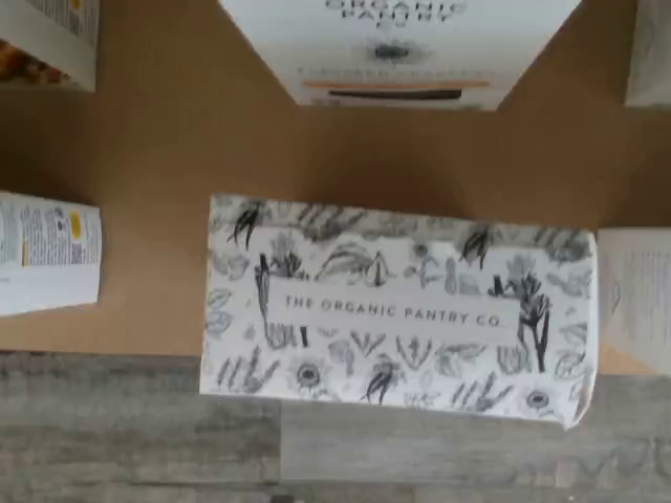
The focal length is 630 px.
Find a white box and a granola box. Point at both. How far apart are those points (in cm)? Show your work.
White box: at (383, 52), depth ~ 26.7 cm
Granola box: at (337, 304), depth ~ 19.6 cm
Difference across the image ~ 10.3 cm
Depth difference = 26.7 - 19.6 = 7.1 cm
Total distance = sqrt(difference across the image**2 + depth difference**2) = sqrt(10.3**2 + 7.1**2) = 12.5 cm
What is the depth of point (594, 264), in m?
0.185
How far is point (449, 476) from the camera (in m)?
0.452
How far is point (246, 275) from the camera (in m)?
0.199
